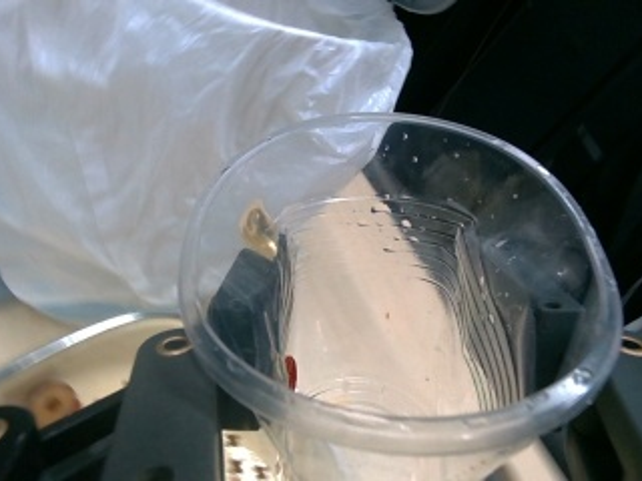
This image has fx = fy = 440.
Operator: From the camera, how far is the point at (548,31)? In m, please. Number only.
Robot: 1.302
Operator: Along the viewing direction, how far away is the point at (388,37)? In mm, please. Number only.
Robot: 259
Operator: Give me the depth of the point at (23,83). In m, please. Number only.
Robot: 0.154
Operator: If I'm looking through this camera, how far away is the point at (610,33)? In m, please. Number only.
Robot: 1.257
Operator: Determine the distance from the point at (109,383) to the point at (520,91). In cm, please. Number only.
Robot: 155.8
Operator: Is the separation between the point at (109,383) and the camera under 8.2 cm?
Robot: nope
